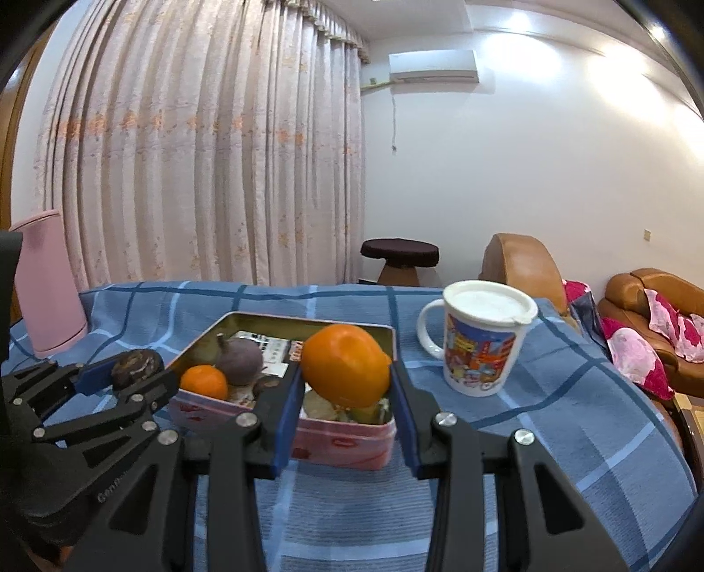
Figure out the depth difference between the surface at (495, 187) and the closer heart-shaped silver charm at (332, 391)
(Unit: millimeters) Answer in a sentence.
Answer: The camera can't see the heart-shaped silver charm from here.
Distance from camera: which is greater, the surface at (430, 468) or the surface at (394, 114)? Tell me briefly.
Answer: Farther: the surface at (394, 114)
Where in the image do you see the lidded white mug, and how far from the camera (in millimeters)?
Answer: (480, 339), 212mm
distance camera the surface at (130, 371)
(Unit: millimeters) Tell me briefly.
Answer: 123mm.
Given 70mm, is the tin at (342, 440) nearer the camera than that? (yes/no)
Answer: No
